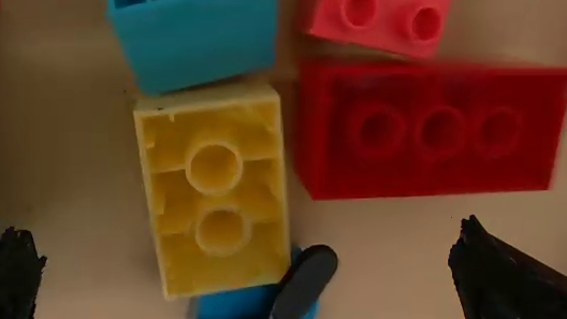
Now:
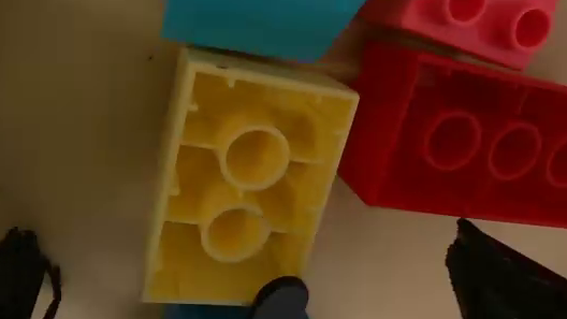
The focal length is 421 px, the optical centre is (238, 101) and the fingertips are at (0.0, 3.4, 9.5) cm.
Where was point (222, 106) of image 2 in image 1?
[181, 130]
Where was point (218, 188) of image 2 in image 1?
[195, 196]
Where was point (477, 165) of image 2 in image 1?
[407, 151]
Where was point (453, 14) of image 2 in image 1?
[353, 22]
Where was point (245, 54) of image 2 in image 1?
[199, 85]
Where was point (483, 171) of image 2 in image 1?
[415, 154]
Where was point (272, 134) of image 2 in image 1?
[221, 146]
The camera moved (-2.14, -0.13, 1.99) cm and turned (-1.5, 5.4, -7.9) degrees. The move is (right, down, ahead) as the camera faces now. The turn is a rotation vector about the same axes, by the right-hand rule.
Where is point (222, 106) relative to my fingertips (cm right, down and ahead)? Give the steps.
Match in image 1: (181, 130)
Lens distortion: small
Without the rotation = (181, 130) rotated by (1.5, -5.4, 7.9) degrees = (137, 108)
Shift in x = 137 - 222 = -85 px
Pixels from centre = 137 - 238 = -101 px
Depth = (focal length * move right - pixels from centre * move ahead) / shift = (421 * (-2.14) - (-101) * 1.99) / (-85) = (-900.94 - (-200.99)) / (-85) = -699.95 / (-85) = 8.2 cm
Right of the camera = (x - centre x) * depth / focal length = (222 - 238) * 8.2 / 421 = -0.3 cm
Down from the camera = (y - centre y) * depth / focal length = (106 - 101) * 8.2 / 421 = 0.1 cm
Offset = (right, down, depth) - fingertips = (-0.3, 0.1, 8.2) - (0.0, 3.4, 9.5) = (-0.3, -3.3, -1.3) cm
Would closing now pinch that exact spot? no
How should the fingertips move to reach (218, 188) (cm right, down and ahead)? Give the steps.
Match in image 1: (195, 196)
Lens distortion: small
Without the rotation = (195, 196) rotated by (1.5, -5.4, 7.9) degrees = (143, 176)
Shift in x = 143 - 218 = -75 px
Pixels from centre = 143 - 238 = -95 px
Depth = (focal length * move right - pixels from centre * move ahead) / shift = (421 * (-2.14) - (-95) * 1.99) / (-75) = (-900.94 - (-189.05)) / (-75) = -711.89 / (-75) = 9.5 cm
Right of the camera = (x - centre x) * depth / focal length = (218 - 238) * 9.5 / 421 = -0.5 cm
Down from the camera = (y - centre y) * depth / focal length = (188 - 101) * 9.5 / 421 = 2.0 cm
Offset = (right, down, depth) - fingertips = (-0.5, 2.0, 9.5) - (0.0, 3.4, 9.5) = (-0.5, -1.4, 0.0) cm
Would closing now pinch that exact spot? maybe
